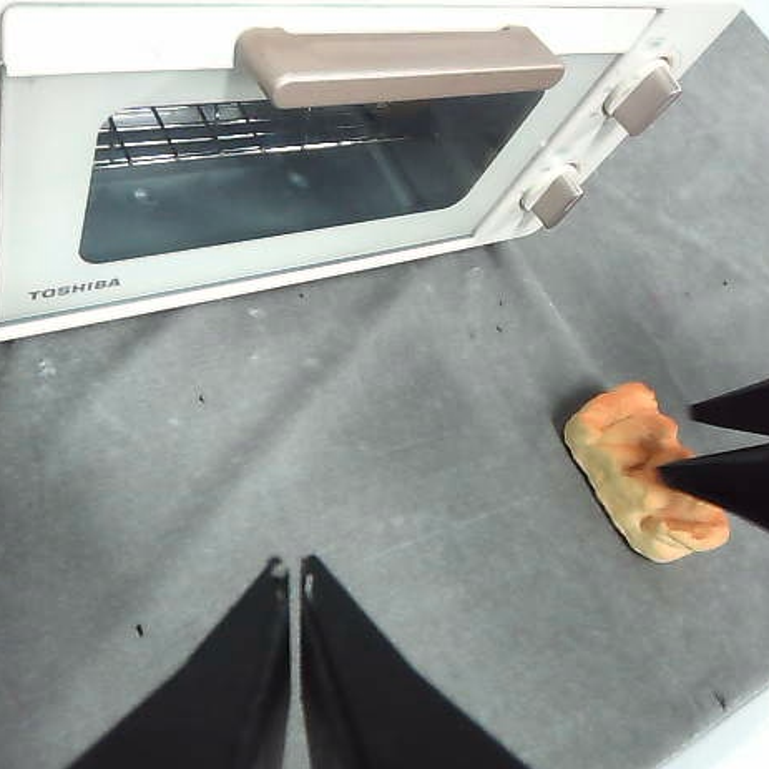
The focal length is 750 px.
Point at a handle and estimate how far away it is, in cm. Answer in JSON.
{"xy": [304, 70], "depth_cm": 24.1}
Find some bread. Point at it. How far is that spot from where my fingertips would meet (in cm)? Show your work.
Where the fingertips would meet: at (296, 551), depth ≈ 13.3 cm
Bread: at (622, 435), depth ≈ 43.9 cm
Forward = object depth - fingertip depth = 43.9 - 13.3 = 30.6 cm
Right of the fingertips ≈ 18.8 cm
Down from the fingertips ≈ -0.6 cm
Straight-line distance = sqrt(forward^2 + right^2 + down^2) = sqrt(30.6^2 + 18.8^2 + (-0.6)^2) = 35.9 cm
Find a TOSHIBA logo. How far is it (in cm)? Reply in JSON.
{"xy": [102, 283], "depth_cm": 34.2}
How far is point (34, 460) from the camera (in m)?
0.35
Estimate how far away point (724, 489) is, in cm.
37.3
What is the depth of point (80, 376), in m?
0.38
